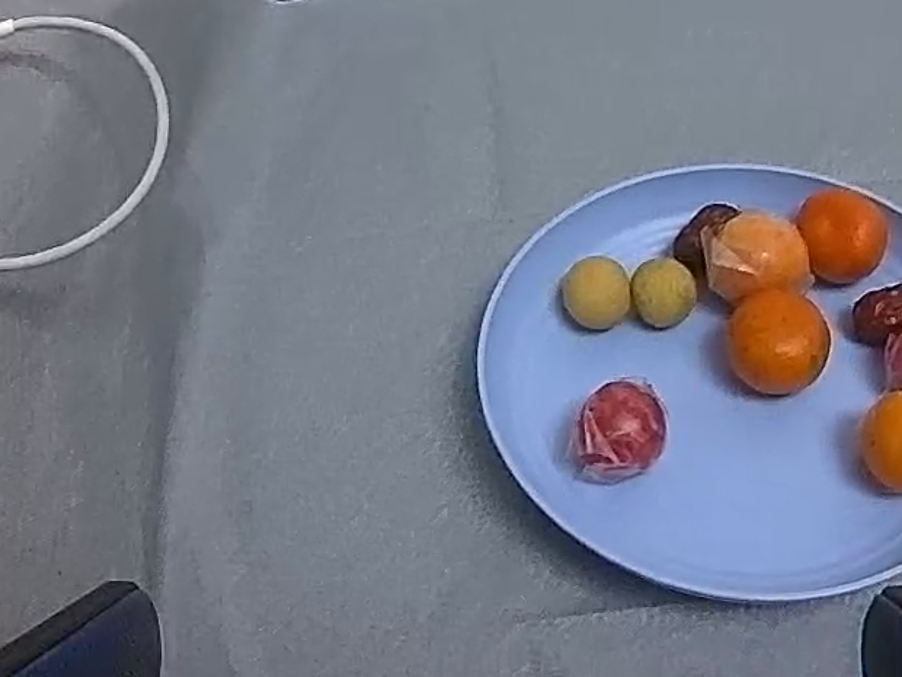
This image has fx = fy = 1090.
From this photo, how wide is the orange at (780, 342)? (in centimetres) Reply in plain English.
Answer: The span of the orange at (780, 342) from edge to edge is 3.8 cm.
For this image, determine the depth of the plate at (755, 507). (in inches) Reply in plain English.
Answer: Seen from the camera, the plate at (755, 507) lies at a depth of 14.3 in.
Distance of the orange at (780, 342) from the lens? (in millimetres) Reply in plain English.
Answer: The orange at (780, 342) is at a depth of 377 mm.
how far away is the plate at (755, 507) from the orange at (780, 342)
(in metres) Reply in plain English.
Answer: The plate at (755, 507) lies at a distance from the orange at (780, 342) of about 0.059 m.
